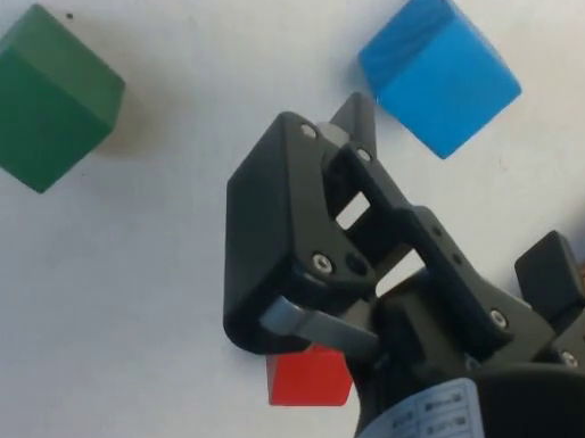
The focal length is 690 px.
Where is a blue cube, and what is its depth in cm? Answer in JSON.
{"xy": [434, 72], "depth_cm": 29.8}
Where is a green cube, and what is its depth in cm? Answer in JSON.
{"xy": [62, 97], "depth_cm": 28.3}
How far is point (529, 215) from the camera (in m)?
0.425
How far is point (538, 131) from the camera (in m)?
0.387
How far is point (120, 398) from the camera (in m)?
0.475
